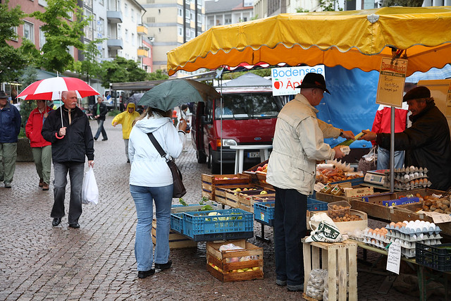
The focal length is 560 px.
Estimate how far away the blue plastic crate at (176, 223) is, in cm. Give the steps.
Endpoints: (180, 212), (180, 234)
Physical size ≈ 26.7 cm
Apparent size = 234 - 212 = 22 px
Depth = focal length · physical size / apparent size = 560 · 26.7 / 22 = 679.6 cm
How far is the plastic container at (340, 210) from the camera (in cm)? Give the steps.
Endpoints: (327, 209), (350, 209)
Physical size ≈ 23.8 cm
Apparent size = 350 - 327 = 23 px
Depth = focal length · physical size / apparent size = 560 · 23.8 / 23 = 579.5 cm
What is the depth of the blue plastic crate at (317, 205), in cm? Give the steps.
Endpoints: (307, 203), (327, 203)
Physical size ≈ 23.5 cm
Apparent size = 327 - 307 = 20 px
Depth = focal length · physical size / apparent size = 560 · 23.5 / 20 = 658.0 cm
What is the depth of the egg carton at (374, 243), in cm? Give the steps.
Endpoints: (363, 240), (388, 245)
Physical size ≈ 24.4 cm
Apparent size = √((388 - 363)² + (245 - 240)²) = 25 px
Depth = focal length · physical size / apparent size = 560 · 24.4 / 25 = 546.6 cm
